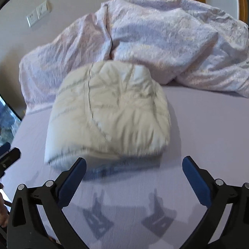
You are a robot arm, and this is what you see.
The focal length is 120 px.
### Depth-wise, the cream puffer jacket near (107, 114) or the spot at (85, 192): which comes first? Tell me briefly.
The cream puffer jacket near (107, 114) is nearer.

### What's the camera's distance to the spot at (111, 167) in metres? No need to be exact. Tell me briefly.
Looks like 0.28 metres.

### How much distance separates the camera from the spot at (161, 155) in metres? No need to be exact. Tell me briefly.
0.27 metres from the camera.

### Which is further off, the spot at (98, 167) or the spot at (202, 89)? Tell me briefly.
The more distant is the spot at (202, 89).

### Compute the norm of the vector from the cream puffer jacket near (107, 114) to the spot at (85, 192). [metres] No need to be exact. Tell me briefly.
They're about 0.20 metres apart.

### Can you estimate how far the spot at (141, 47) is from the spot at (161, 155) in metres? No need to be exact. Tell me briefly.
It comes to 0.34 metres.

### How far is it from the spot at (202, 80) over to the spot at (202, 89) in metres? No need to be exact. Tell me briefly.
Roughly 0.04 metres.

